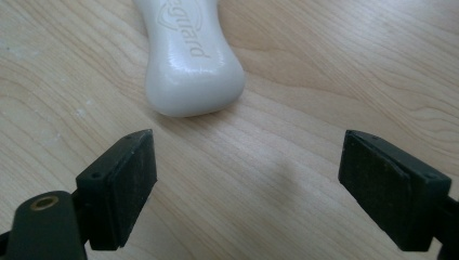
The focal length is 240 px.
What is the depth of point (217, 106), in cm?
12.0
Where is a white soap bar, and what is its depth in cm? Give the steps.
Location: (195, 80)
Edges: (148, 60), (230, 49)
Size in pixels = √((230 - 148)² + (60 - 49)²) = 83 px
Real size ≈ 4.1 cm
Distance from the camera = focal length · real size / size in pixels = 240 · 4.1 / 83 = 11.9 cm
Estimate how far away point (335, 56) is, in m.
0.151
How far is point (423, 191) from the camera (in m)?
0.061
